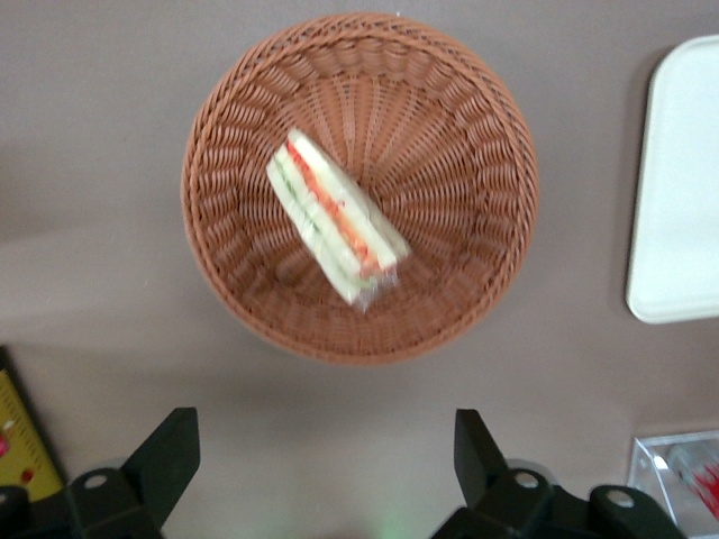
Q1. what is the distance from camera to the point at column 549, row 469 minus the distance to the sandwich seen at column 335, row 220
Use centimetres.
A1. ~22.3 cm

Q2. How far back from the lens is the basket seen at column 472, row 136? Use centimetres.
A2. ~37.4 cm

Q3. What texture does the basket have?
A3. A woven wicker texture.

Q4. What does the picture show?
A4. A wrapped sandwich lies in a round brown wicker basket on a grey surface, with a white tray, a clear container and a yellow object at the edges and black gripper fingers below.

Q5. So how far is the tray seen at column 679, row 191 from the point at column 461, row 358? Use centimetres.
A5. ~26.6 cm

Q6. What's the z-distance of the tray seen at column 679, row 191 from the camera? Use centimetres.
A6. ~41.1 cm

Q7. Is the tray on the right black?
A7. No, it's white.

